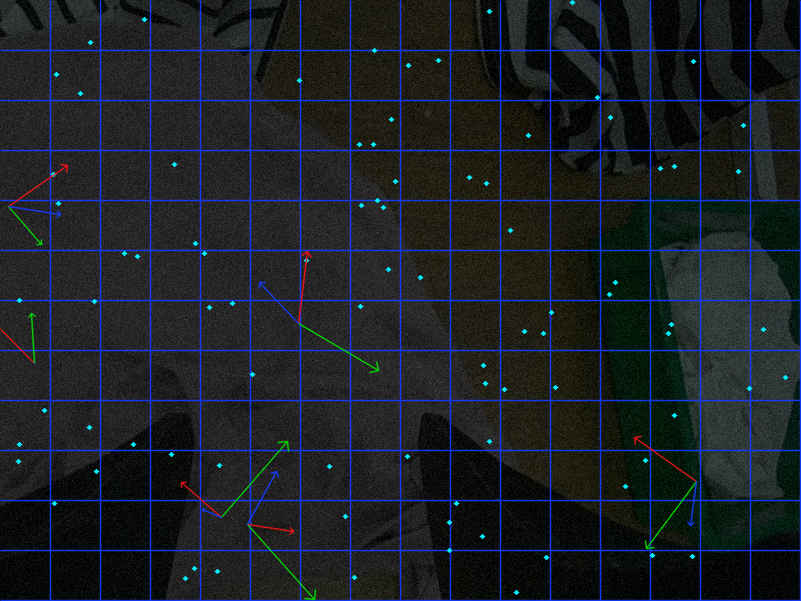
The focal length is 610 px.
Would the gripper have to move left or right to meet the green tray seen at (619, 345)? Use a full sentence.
The lateral correction needed for the green tray seen at (619, 345) is to the right.
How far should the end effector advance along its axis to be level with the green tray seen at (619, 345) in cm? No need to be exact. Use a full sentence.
The approach-axis offset between the TCP and the green tray seen at (619, 345) is 21 centimeters.
